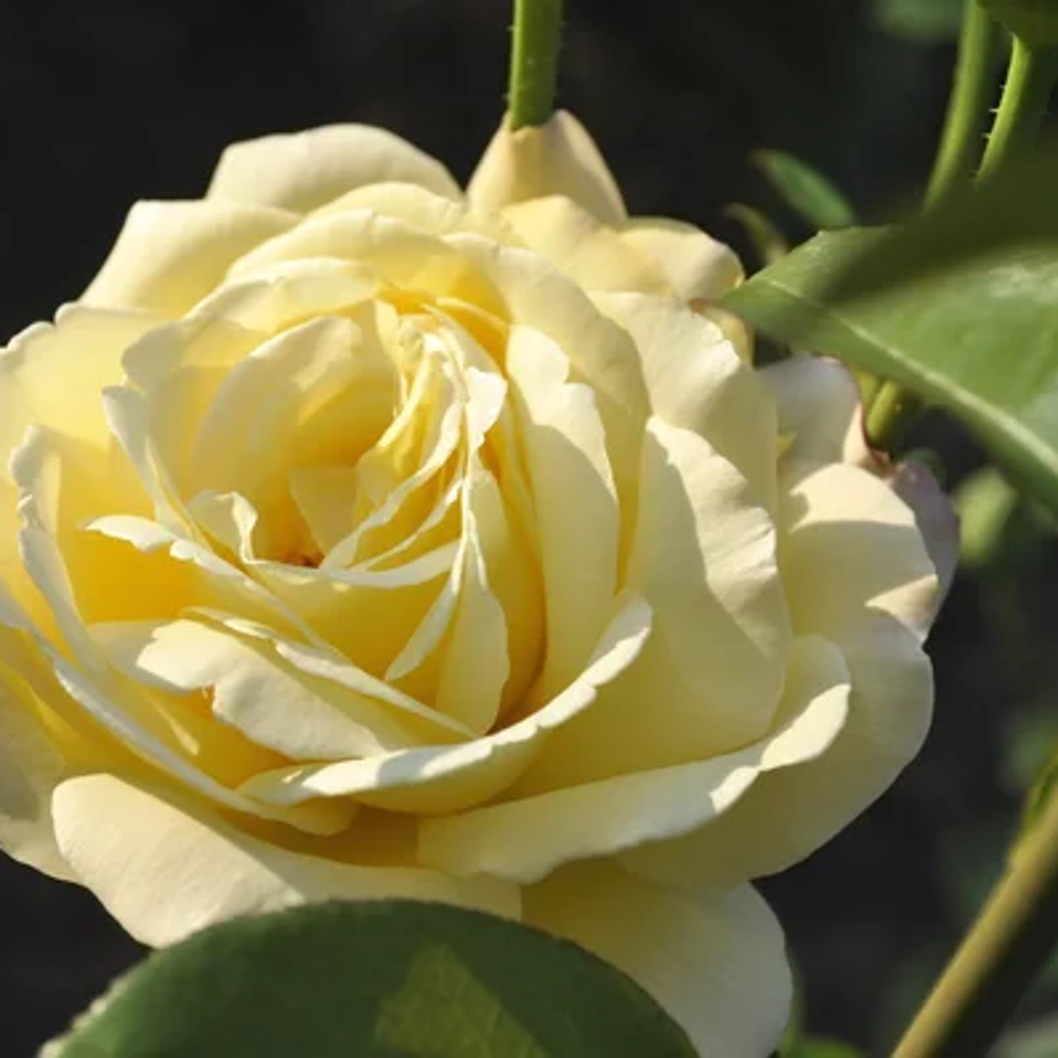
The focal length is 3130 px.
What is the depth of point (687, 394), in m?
0.315
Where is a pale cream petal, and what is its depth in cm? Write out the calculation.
Position in the image: (216, 865)
Edges: (57, 838), (514, 913)
Span in the image = √((514 - 57)² + (913 - 838)²) = 463 px
Real span ≈ 4.4 cm
Depth = focal length · real span / span in the image = 3130 · 4.4 / 463 = 29.7 cm
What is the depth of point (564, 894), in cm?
31.5
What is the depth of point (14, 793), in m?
0.305
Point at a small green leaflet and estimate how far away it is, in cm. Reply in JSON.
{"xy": [1011, 368], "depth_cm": 27.7}
